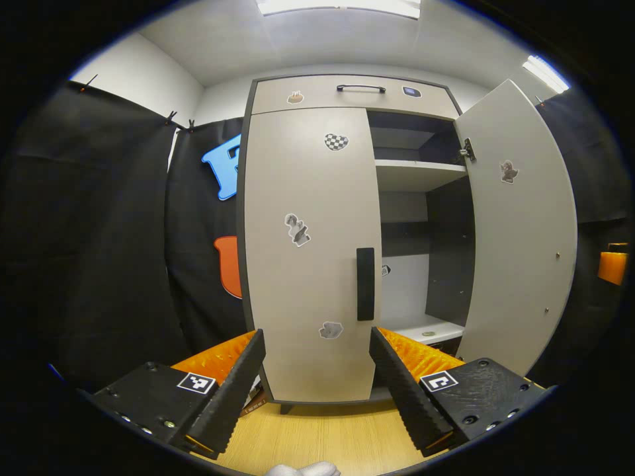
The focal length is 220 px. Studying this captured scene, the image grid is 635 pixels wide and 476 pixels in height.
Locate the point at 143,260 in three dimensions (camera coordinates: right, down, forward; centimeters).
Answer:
(-67.3, 9.7, 61.2)

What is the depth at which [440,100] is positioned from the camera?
0.35 m

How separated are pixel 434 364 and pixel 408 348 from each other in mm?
26

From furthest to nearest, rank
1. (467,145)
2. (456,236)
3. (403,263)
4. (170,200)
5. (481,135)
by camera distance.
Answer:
(170,200)
(403,263)
(456,236)
(467,145)
(481,135)

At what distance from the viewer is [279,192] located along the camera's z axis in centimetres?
35.5

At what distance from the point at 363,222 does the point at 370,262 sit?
0.265 ft

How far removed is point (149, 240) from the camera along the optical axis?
65.2cm

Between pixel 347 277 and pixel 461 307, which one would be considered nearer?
pixel 347 277

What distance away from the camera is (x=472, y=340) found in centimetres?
32.2

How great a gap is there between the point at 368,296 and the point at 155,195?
896mm

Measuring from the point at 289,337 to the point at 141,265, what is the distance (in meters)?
0.67

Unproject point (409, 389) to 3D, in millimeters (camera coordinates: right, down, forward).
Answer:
(40, 75, 63)

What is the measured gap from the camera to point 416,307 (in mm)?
624

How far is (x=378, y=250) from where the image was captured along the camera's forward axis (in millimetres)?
357

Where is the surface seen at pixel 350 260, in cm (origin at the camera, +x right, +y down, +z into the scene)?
(5.7, 4.3, 35.7)

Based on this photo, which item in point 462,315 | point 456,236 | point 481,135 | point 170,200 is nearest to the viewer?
point 481,135

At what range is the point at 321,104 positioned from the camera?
1.183 ft

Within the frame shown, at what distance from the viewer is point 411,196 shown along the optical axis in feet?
2.05

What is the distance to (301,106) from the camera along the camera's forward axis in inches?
14.18

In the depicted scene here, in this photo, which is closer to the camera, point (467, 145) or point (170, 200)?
point (467, 145)

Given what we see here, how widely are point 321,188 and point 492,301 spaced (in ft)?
1.35

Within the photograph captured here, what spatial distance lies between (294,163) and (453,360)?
0.38 m
